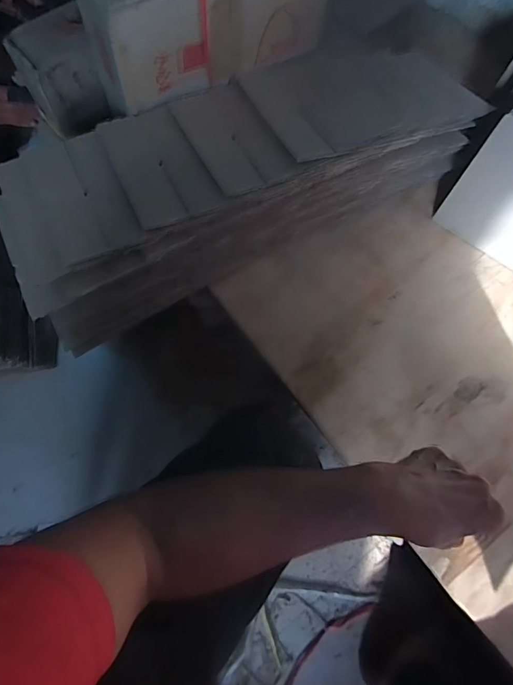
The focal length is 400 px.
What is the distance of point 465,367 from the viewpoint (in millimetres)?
535

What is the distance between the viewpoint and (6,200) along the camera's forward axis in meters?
0.430

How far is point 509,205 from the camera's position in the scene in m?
0.545

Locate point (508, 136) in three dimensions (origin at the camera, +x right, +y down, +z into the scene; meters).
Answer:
(0.305, -0.253, 0.492)

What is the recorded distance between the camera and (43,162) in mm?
439

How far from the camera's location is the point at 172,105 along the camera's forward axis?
482 millimetres

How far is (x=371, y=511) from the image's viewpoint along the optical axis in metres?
0.325

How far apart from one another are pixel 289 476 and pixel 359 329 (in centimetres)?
28.2

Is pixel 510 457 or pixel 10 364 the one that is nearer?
pixel 510 457

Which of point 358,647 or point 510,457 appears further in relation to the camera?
point 358,647

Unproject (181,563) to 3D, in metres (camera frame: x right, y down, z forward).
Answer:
(-0.054, 0.152, 0.293)

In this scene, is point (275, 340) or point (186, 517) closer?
point (186, 517)

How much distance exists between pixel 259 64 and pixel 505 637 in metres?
0.695

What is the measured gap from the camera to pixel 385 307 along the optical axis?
0.565 m

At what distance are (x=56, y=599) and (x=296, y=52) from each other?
61.1cm

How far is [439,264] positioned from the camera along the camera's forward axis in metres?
0.594

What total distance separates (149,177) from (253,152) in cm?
12.6

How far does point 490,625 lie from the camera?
0.444 m

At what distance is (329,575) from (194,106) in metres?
0.782

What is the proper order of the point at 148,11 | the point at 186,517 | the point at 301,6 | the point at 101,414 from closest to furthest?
1. the point at 186,517
2. the point at 148,11
3. the point at 301,6
4. the point at 101,414

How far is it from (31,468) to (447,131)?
0.923 metres

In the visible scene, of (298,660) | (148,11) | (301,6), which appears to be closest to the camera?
(148,11)

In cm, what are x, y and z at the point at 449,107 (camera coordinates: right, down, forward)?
(24.7, -30.5, 51.1)
